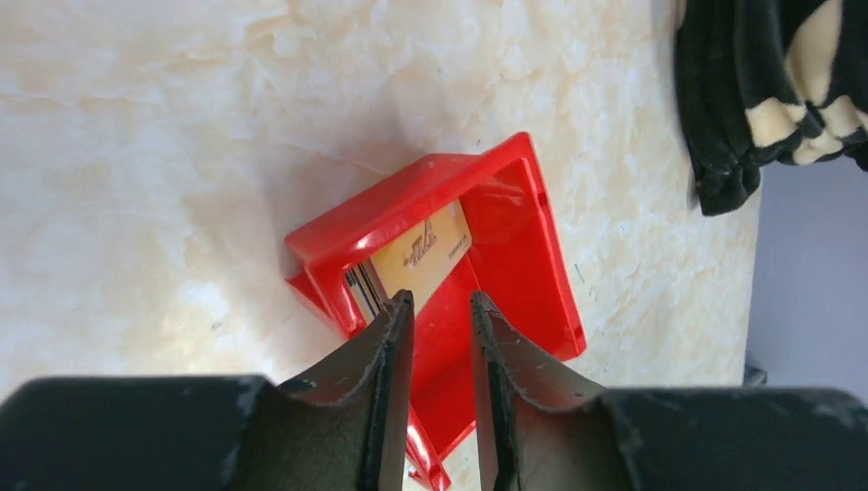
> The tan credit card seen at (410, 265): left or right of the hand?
left
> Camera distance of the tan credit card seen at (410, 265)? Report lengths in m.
0.221 metres
